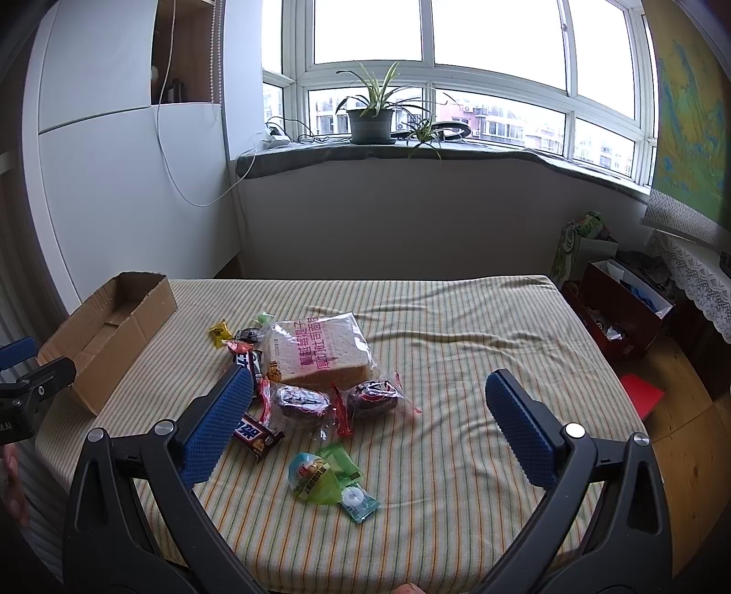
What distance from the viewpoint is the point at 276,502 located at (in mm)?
170

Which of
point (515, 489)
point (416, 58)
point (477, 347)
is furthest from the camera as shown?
point (416, 58)

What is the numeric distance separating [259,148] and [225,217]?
314 mm

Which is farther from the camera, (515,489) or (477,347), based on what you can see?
(477,347)

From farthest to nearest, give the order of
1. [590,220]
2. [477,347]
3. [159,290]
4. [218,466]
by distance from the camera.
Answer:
[590,220] > [159,290] > [477,347] > [218,466]

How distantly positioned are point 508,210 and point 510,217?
23 mm

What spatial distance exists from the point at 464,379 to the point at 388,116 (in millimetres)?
770

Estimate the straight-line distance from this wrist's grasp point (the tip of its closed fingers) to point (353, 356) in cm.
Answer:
15.6

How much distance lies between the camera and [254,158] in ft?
2.44

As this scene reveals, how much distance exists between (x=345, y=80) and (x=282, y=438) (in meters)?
1.57

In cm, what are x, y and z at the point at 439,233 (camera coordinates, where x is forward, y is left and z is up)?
(81.4, -21.7, 16.5)

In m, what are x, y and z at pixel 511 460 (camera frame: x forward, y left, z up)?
(0.193, -0.130, -0.154)

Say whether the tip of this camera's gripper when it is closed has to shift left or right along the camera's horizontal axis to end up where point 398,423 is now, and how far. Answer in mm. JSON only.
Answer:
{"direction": "right", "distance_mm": 28}

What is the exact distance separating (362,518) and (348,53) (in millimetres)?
1724

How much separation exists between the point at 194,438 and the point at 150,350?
0.36 metres

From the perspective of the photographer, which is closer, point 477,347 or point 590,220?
point 477,347

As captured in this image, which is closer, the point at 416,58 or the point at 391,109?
the point at 391,109

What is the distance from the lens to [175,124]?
1.596 ft

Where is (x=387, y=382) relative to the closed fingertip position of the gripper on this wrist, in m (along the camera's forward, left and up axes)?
(0.121, -0.018, -0.050)

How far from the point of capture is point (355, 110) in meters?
0.72

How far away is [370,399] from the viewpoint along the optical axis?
232mm

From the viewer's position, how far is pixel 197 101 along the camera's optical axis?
1.982 feet

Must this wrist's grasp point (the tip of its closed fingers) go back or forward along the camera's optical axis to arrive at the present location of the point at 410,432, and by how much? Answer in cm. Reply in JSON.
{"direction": "forward", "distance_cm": 10.2}

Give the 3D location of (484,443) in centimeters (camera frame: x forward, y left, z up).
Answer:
(21.3, -10.7, -14.1)

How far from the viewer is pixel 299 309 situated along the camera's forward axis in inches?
15.71

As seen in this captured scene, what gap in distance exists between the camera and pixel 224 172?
0.75 m

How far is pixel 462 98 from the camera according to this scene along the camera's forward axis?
1205mm
